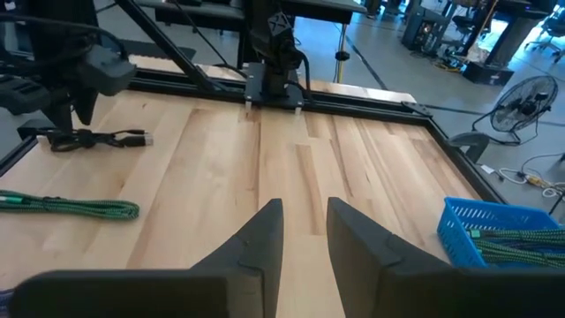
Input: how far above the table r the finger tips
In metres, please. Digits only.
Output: 0.218
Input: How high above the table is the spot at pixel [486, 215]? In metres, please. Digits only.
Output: 0.041
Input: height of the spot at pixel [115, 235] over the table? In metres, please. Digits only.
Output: 0.000
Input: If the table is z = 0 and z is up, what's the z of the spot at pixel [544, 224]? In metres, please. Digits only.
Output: 0.047
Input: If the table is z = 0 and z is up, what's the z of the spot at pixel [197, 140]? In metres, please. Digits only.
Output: 0.000
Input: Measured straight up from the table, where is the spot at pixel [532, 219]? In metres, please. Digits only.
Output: 0.047
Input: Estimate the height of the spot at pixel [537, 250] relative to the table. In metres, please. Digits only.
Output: 0.048
